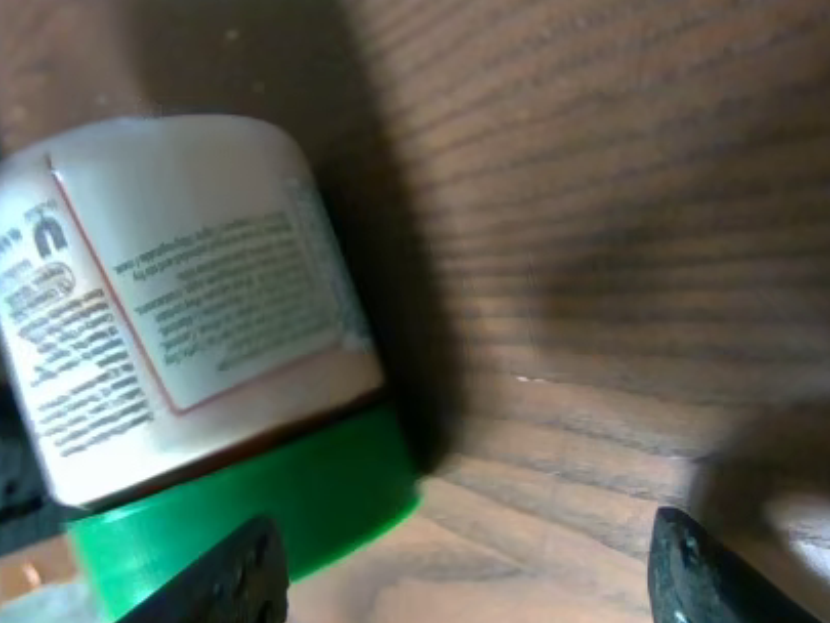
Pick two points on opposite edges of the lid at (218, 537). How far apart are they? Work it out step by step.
Physical size: about 5.9 cm
Edges: (93, 585), (411, 464)
Size in the image = sqrt((411 - 93)^2 + (585 - 464)^2) = 340 px
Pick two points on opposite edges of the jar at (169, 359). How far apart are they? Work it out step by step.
Physical size: about 6.1 cm
Edges: (22, 408), (354, 298)
Size in the image = sqrt((354 - 22)^2 + (408 - 298)^2) = 350 px
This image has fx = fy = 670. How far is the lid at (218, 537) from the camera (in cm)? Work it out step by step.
Depth = focal length * physical size / size in the image = 670 * 5.9 / 340 = 11.6 cm
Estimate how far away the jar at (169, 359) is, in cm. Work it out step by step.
Depth = focal length * physical size / size in the image = 670 * 6.1 / 350 = 11.7 cm
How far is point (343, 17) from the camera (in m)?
0.13
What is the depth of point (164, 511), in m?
0.11
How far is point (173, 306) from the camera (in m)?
0.11
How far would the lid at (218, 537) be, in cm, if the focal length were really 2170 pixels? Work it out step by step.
Depth = focal length * physical size / size in the image = 2170 * 5.9 / 340 = 37.7 cm
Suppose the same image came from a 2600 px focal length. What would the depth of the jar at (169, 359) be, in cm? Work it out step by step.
Depth = focal length * physical size / size in the image = 2600 * 6.1 / 350 = 45.3 cm
